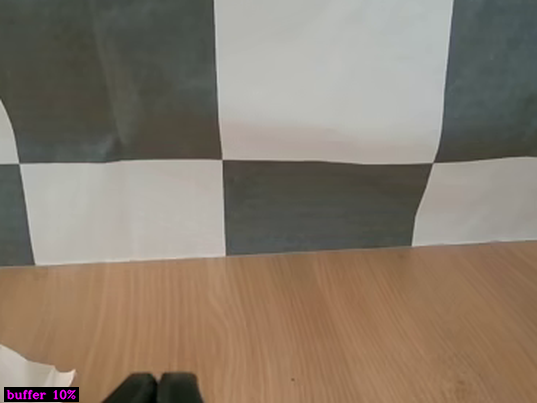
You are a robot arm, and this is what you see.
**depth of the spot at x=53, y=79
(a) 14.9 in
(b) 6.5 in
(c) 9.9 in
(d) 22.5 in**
(a)

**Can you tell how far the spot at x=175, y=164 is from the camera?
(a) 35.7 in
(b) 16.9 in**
(b)

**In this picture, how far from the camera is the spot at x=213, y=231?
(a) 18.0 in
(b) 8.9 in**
(a)

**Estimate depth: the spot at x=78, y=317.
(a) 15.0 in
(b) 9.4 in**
(a)

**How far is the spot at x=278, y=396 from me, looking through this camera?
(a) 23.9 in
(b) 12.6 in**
(b)

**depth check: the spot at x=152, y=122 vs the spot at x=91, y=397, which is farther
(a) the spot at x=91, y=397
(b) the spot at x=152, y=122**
(b)

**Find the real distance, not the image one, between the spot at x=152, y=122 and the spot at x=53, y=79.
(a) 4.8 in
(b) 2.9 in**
(b)

